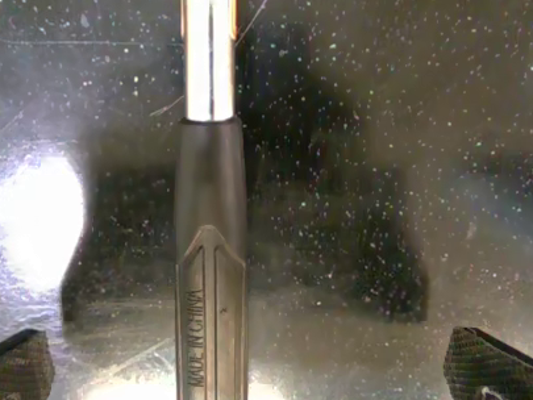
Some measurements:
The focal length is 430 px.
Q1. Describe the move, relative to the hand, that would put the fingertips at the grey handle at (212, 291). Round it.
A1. left: 1 cm; up: 1 cm; forward: 0 cm

